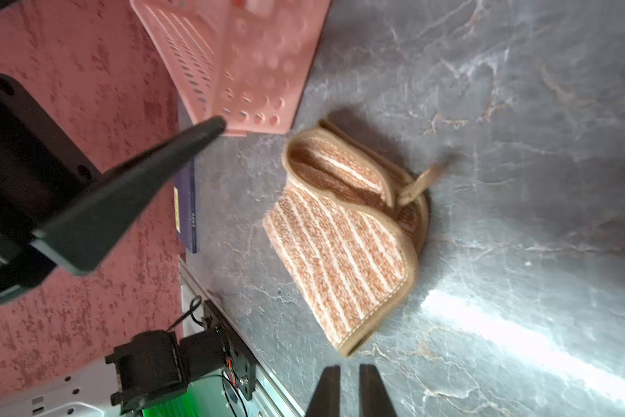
left/right distance from the fingertips to the pink basket at (235, 38)
Roughly is fine. Reply in plain English.
My estimate is 8 cm to the left.
From the fingertips, how would one move along the gripper's axes to arrive at the brown striped cloth at (346, 221)? Roughly is fine. Reply in plain English.
It's 0 cm to the left, 0 cm up and 12 cm forward.
What is the remaining forward travel for the fingers to reach the pink basket at (235, 38)? Roughly is fine. Reply in plain English.
The pink basket at (235, 38) is 16 cm ahead.
As viewed from the wrist camera, by how much is the pink basket at (235, 38) above or below the gripper's line? Roughly is fine. Reply in plain English.
11 cm up relative to the gripper axis.
